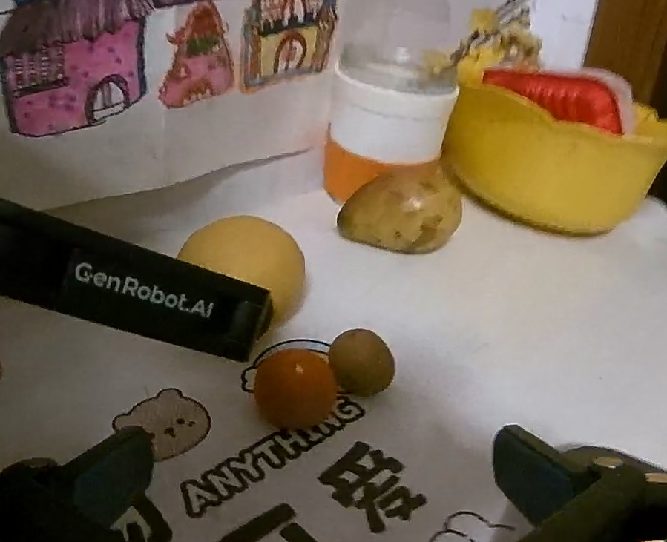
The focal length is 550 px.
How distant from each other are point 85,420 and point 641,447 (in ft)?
0.826

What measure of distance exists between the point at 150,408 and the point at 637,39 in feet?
1.674

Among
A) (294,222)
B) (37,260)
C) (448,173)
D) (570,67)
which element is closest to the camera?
(37,260)

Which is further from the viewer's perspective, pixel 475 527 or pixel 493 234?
pixel 493 234

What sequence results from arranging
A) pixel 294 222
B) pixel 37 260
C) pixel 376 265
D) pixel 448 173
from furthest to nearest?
pixel 448 173 → pixel 294 222 → pixel 376 265 → pixel 37 260

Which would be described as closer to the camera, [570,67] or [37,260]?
[37,260]

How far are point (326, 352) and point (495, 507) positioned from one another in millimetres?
106

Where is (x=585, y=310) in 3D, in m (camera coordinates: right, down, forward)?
(0.157, 0.023, 0.322)

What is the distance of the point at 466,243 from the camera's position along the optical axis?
36.7 cm

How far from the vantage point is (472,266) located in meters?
0.344

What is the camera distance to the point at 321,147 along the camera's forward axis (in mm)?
396

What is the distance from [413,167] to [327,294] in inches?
4.20

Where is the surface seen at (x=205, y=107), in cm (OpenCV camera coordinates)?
(-7.1, -9.2, 29.6)

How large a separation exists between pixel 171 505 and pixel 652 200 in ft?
1.652

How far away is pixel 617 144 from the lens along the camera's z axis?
0.319 metres

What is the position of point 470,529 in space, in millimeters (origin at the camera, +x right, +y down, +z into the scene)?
(51, 95, 186)

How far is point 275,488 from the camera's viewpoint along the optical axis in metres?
0.191

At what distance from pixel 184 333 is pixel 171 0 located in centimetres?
19.6

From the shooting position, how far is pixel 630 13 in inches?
17.06

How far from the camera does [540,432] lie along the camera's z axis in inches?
9.12

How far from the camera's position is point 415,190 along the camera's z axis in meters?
0.320

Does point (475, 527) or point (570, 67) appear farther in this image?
point (570, 67)

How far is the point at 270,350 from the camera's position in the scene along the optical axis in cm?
25.4
